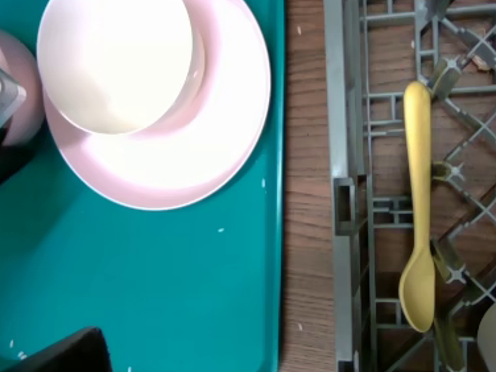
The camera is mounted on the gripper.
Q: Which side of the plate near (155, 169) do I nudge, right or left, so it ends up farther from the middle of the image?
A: right
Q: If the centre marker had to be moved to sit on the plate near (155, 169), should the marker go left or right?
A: left
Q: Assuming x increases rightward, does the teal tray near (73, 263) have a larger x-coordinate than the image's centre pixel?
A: no
